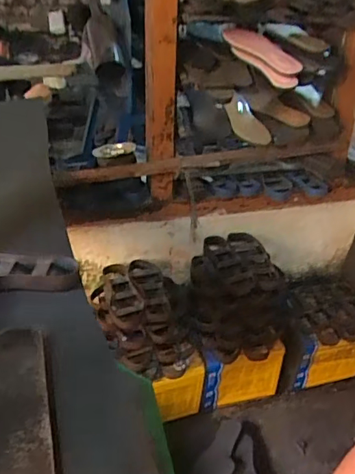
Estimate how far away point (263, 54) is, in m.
1.196
